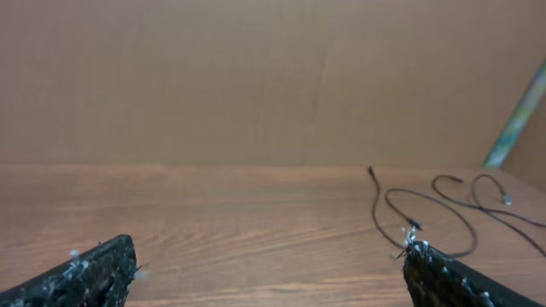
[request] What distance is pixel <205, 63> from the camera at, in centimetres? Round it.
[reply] About 62 centimetres
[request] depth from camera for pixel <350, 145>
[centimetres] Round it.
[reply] About 80 centimetres
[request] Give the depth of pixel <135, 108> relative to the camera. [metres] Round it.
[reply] About 0.63 metres
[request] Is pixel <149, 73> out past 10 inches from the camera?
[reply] Yes
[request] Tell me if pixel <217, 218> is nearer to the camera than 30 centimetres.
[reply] No
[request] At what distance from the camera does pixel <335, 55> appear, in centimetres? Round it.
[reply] About 67 centimetres
